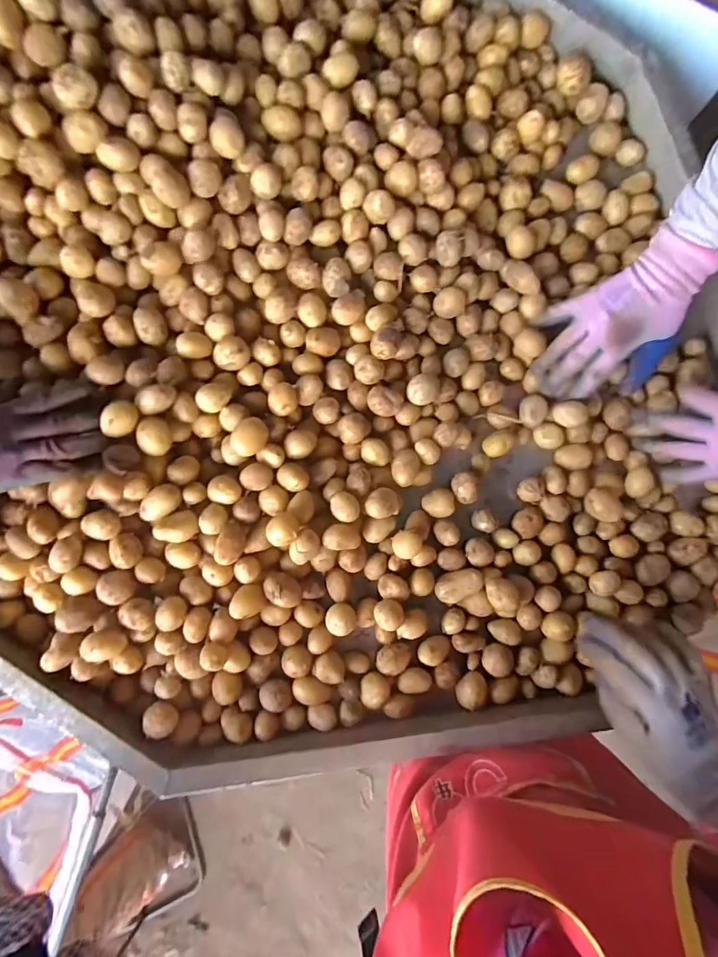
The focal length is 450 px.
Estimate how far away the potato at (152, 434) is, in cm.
45.5
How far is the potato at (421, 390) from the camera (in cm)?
50.0
